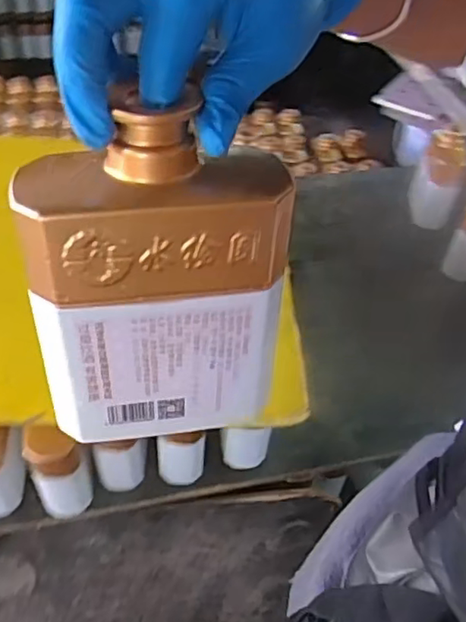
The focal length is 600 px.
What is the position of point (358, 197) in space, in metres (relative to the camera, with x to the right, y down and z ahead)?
(0.247, -0.222, 1.194)

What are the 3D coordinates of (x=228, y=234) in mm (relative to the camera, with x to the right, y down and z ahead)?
(-2, -30, 241)

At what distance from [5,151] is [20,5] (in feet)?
5.95

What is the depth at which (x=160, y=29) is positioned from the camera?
21.2cm

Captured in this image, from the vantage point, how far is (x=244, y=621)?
3.073ft

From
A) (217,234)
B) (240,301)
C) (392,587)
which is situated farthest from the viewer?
(392,587)

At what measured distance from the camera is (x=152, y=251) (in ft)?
0.78

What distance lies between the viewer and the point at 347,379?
859 mm

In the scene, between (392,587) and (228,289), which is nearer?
(228,289)

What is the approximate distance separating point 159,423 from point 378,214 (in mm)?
939

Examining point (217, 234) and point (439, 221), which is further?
point (439, 221)

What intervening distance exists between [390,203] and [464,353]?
0.39 metres

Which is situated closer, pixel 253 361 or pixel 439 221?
pixel 253 361

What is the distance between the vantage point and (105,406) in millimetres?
291

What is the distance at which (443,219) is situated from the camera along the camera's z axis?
110.3cm

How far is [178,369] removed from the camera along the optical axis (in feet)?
0.93

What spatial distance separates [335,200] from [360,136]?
63.8 centimetres

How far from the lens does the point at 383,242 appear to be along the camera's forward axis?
1.09m

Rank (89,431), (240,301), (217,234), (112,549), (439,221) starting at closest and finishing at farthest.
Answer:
(217,234) < (240,301) < (89,431) < (112,549) < (439,221)

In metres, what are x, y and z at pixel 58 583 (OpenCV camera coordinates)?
(-0.232, 0.363, 0.796)

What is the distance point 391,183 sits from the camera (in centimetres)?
123.5

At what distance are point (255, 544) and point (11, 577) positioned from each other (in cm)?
32.5

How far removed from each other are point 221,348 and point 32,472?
0.43 metres
